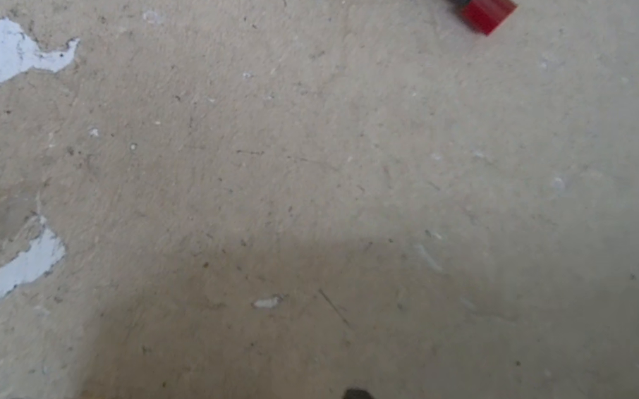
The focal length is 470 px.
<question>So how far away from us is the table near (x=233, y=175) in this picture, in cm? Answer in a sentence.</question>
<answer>Measured from the camera, the table near (x=233, y=175) is 13.3 cm away.</answer>
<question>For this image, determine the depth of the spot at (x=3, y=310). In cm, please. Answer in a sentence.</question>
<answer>Along the camera's viewing axis, the spot at (x=3, y=310) is 10.8 cm out.</answer>
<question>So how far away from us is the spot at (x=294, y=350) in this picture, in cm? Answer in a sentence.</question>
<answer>In this image, the depth of the spot at (x=294, y=350) is roughly 12.7 cm.</answer>
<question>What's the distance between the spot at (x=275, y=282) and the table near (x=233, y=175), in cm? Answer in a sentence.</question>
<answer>The straight-line distance between the spot at (x=275, y=282) and the table near (x=233, y=175) is 2.9 cm.</answer>
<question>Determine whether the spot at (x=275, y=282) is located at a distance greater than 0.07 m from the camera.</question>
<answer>Yes.</answer>
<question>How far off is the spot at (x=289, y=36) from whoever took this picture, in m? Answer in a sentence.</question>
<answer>The camera is separated from the spot at (x=289, y=36) by 0.148 m.</answer>
